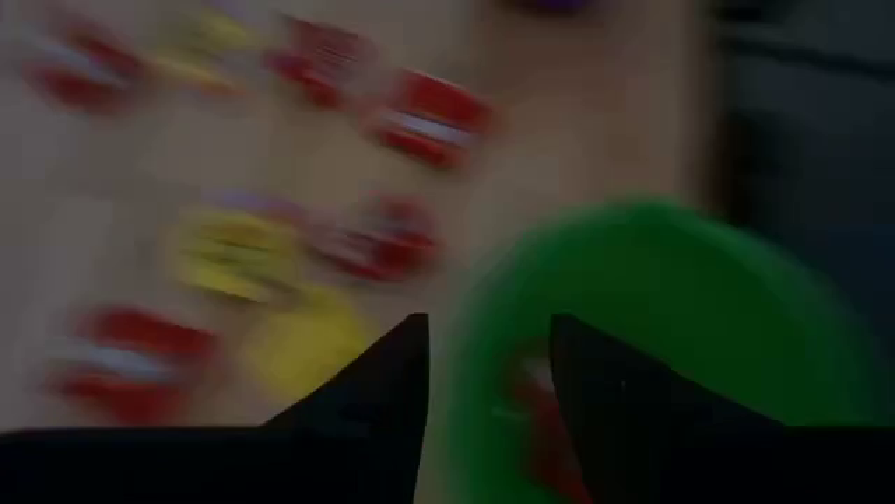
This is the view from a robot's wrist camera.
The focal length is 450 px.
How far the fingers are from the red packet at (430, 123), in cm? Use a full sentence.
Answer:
The separation between the fingertips and the red packet at (430, 123) measures 27.1 cm.
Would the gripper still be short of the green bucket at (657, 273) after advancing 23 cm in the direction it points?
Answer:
No
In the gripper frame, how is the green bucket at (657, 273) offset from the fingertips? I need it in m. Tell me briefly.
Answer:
It's 0.082 m right, 0.021 m down and 0.091 m forward.
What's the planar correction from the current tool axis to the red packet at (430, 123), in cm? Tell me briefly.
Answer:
Go 2.7 cm left and 3.2 cm up.
